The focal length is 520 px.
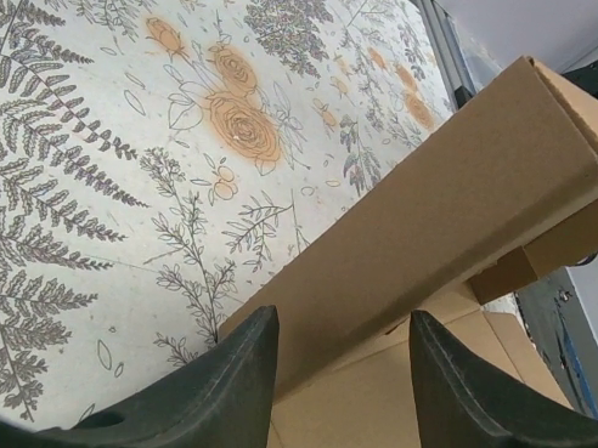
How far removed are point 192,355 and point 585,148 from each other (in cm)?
13.3

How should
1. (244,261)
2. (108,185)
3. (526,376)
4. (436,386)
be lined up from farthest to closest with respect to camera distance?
(526,376) → (244,261) → (108,185) → (436,386)

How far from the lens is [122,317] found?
0.550 feet

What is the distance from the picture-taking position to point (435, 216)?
124mm

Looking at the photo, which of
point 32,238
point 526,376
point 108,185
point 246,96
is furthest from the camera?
point 526,376

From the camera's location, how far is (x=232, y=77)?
279 mm

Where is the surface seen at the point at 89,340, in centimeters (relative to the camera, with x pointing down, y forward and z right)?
(3.4, 15.7, -6.1)

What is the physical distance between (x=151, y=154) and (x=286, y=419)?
114 mm

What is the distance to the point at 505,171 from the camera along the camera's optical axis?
111 mm

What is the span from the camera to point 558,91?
0.347 ft

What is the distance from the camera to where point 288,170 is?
0.882 ft

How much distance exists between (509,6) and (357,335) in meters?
0.700

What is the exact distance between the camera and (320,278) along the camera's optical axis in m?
0.151

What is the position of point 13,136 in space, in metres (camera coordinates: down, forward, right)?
(-0.028, 0.179, -0.091)

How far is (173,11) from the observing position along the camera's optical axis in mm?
276

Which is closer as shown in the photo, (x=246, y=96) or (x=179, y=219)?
(x=179, y=219)

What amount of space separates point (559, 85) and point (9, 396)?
0.151m

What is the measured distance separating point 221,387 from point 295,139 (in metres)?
0.214

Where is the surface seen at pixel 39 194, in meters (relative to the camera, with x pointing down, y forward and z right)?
(-0.009, 0.173, -0.081)

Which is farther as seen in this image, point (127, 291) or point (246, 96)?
point (246, 96)

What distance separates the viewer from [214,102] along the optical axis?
0.847 feet

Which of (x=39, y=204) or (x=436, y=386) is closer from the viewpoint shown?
(x=436, y=386)

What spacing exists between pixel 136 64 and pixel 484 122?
0.170 m
